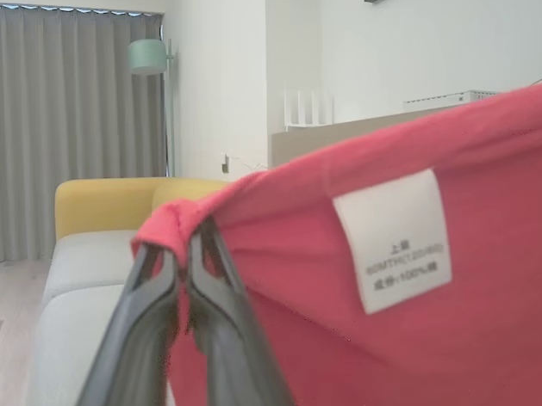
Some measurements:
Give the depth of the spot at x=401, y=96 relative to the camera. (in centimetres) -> 156.6 cm
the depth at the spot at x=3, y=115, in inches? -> 118.3 in
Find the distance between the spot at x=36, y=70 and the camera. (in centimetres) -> 309.7 cm
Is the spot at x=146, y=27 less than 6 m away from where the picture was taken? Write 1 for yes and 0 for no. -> 1
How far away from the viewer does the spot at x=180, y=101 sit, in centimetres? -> 312.6 cm
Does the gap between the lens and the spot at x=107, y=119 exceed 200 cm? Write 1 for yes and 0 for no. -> 1
